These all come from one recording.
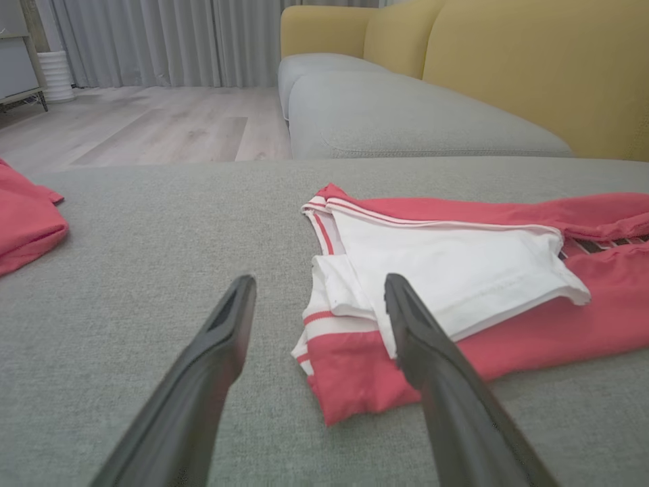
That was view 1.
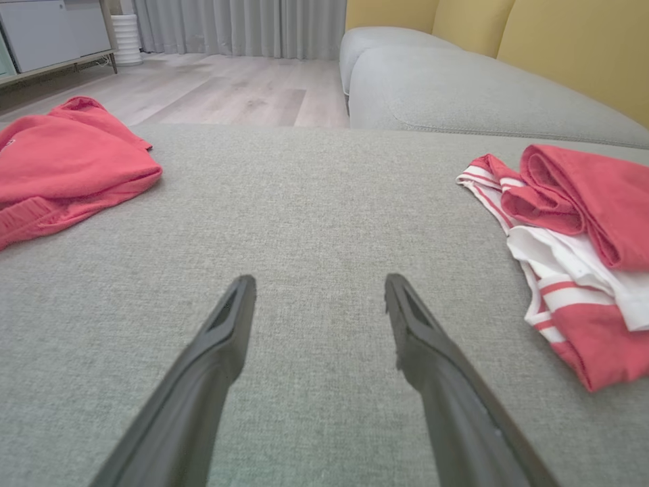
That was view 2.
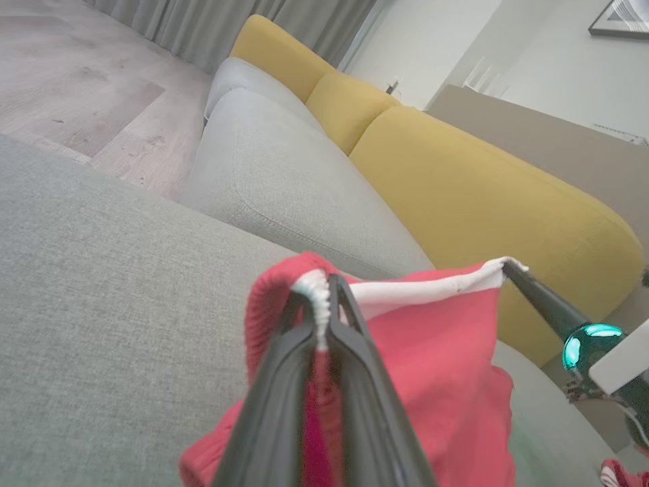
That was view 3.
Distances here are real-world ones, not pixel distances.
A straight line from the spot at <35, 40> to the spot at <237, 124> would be 134cm long.
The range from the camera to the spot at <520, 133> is 123cm.
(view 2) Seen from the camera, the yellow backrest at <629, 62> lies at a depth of 76cm.
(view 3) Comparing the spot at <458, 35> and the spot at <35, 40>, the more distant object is the spot at <458, 35>.
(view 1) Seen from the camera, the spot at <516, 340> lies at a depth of 17cm.
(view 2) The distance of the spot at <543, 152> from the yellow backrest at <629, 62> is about 86cm.
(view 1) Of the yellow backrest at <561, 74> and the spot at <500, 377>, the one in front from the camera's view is the spot at <500, 377>.
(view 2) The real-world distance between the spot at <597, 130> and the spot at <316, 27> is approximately 326cm.
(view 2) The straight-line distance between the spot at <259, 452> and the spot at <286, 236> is 13cm.
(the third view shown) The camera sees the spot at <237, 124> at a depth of 86cm.
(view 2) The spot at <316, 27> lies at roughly 322cm from the camera.
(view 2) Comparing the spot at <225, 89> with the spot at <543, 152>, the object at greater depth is the spot at <225, 89>.
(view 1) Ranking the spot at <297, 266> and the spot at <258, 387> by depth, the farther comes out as the spot at <297, 266>.
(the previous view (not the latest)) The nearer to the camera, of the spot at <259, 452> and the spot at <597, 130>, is the spot at <259, 452>.
